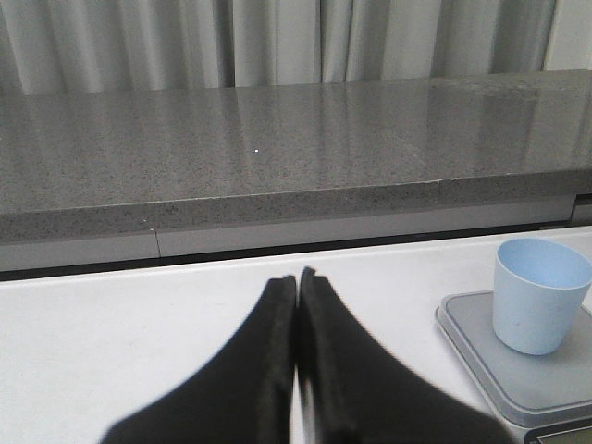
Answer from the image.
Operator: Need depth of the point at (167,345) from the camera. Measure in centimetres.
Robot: 47 centimetres
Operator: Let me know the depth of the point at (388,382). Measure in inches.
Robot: 3 inches
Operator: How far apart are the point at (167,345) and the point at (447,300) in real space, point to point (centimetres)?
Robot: 29 centimetres
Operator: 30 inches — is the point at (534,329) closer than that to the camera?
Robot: Yep
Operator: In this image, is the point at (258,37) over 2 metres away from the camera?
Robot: Nope
